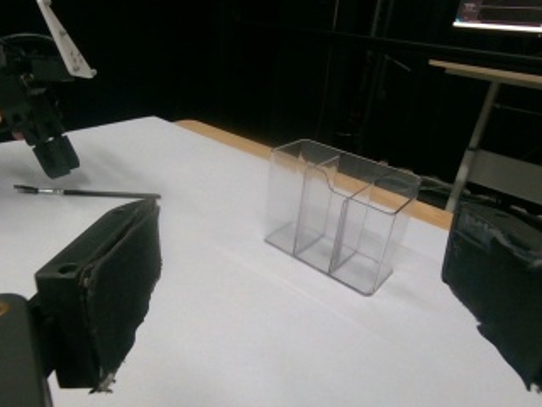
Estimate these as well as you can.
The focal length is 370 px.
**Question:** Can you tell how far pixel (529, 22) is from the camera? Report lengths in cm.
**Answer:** Around 130.9 centimeters.

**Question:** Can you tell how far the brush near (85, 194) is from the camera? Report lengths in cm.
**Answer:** Around 44.2 centimeters.

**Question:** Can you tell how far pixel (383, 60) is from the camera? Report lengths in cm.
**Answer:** Around 152.2 centimeters.

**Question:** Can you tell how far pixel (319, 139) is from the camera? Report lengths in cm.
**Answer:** Around 164.7 centimeters.

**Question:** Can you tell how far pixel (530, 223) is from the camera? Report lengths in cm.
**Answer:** Around 184.4 centimeters.

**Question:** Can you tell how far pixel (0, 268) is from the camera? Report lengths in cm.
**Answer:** Around 31.7 centimeters.

